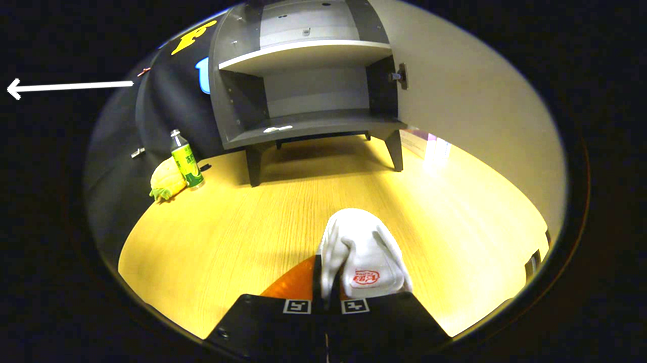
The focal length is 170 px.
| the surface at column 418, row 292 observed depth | 0.115m |
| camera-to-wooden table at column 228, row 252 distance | 0.179m |
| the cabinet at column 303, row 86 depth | 0.407m |
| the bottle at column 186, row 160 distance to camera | 0.303m |
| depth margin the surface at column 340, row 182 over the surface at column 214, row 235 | 0.108m |
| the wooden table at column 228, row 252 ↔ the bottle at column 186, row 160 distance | 0.315m |
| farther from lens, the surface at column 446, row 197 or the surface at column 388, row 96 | the surface at column 388, row 96 |
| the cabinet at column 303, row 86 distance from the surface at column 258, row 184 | 0.361m |
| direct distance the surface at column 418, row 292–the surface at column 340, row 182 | 0.248m |
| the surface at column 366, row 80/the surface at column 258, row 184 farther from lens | the surface at column 366, row 80 |
